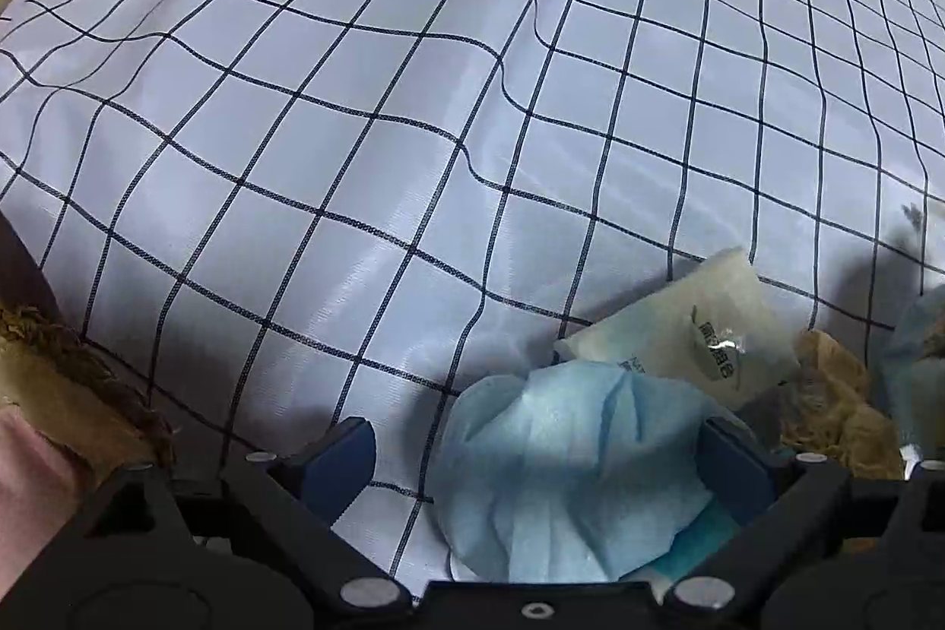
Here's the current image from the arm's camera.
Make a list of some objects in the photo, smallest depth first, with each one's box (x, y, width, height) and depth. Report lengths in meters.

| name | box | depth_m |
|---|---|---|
| light blue face mask | [427, 361, 309, 222] | 0.144 |
| white plastic packet | [555, 249, 242, 160] | 0.185 |

